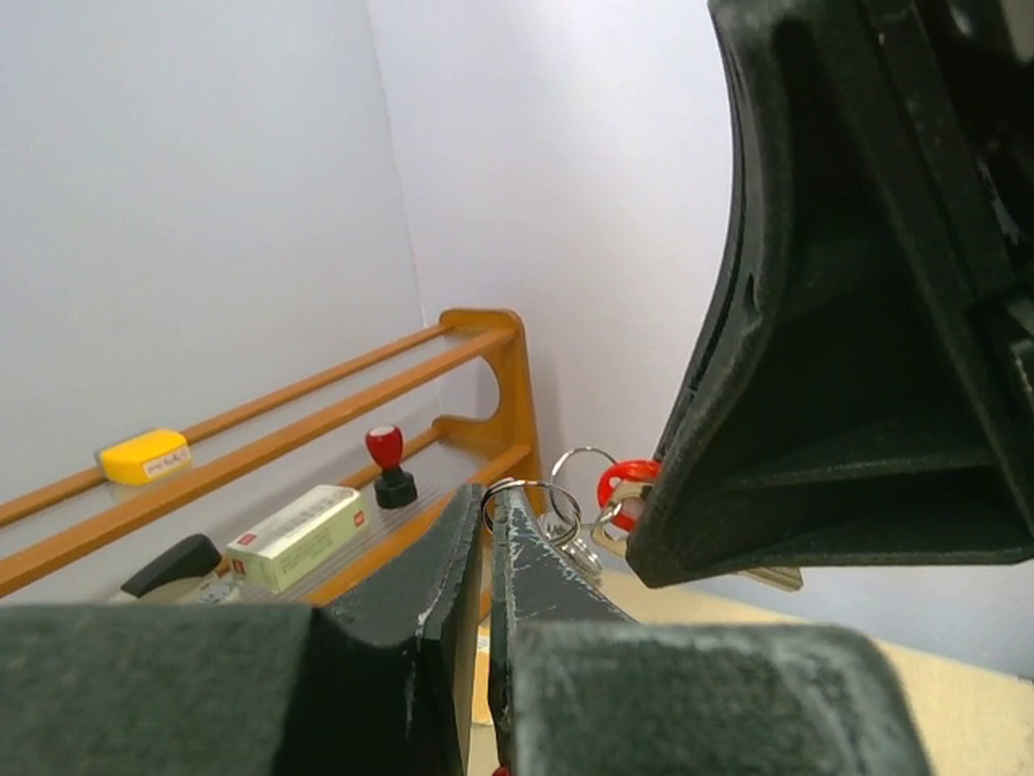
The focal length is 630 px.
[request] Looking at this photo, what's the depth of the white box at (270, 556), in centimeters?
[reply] 49.3 centimeters
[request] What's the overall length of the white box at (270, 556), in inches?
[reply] 4.7 inches
